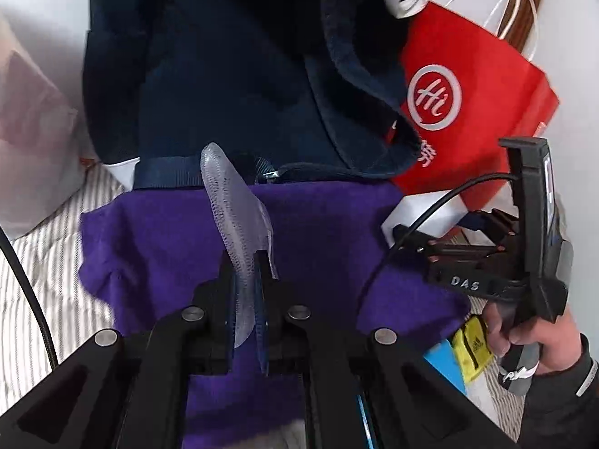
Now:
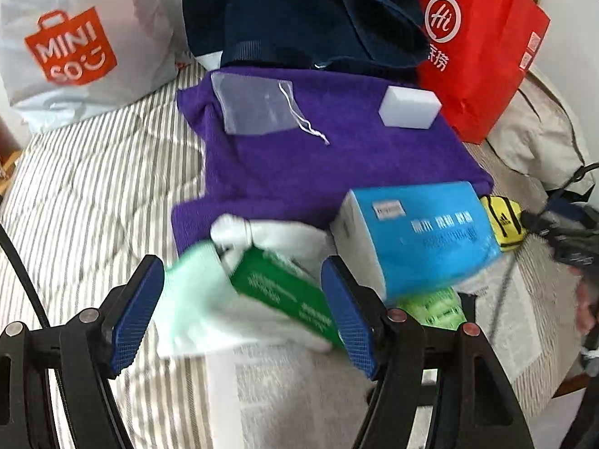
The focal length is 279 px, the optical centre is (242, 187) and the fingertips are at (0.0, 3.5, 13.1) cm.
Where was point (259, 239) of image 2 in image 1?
out of view
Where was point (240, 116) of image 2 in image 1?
[156, 276]
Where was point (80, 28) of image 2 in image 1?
out of view
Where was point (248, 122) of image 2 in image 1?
[168, 282]
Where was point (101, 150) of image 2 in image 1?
[1, 308]
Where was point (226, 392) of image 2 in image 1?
out of view
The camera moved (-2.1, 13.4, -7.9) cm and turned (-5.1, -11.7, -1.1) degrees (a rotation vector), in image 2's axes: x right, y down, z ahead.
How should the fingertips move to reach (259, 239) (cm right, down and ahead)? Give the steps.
Same point in image 1: out of view, so can't triangulate
Estimated depth ≈ 19.8 cm
Right of the camera = (x - centre x) × depth / focal length = (259 - 242) × 19.8 / 279 = 1.2 cm
Down from the camera = (y - centre y) × depth / focal length = (239 - 187) × 19.8 / 279 = 3.7 cm
From the fingertips = (right, down, depth) - fingertips = (1.2, 3.7, 19.8) - (0.0, 3.5, 13.1) = (1.2, 0.2, 6.7) cm
Would closing now pinch that exact spot? no
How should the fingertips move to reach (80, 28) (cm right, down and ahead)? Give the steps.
Same point in image 1: out of view, so can't triangulate
Estimated depth ≈ 20.7 cm
Right of the camera ≈ -16.0 cm
Down from the camera ≈ -15.6 cm
From the fingertips = (right, down, depth) - fingertips = (-16.0, -15.6, 20.7) - (0.0, 3.5, 13.1) = (-16.0, -19.1, 7.6) cm
Would closing now pinch that exact spot? no
